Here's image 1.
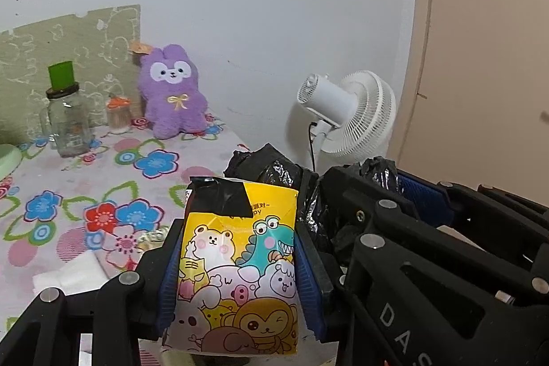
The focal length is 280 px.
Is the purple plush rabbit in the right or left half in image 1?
left
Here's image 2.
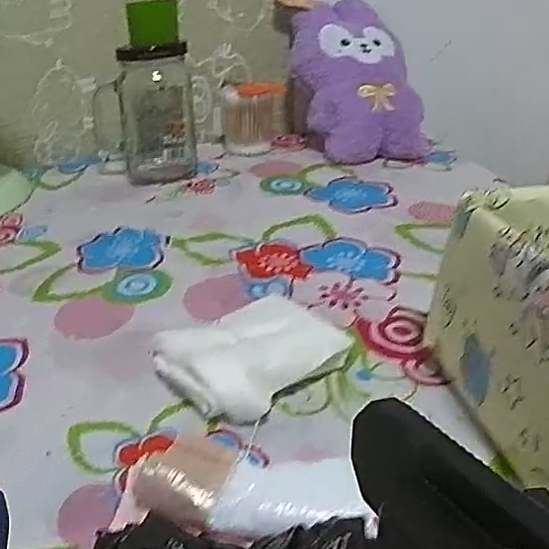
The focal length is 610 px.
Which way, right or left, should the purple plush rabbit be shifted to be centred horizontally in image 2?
left
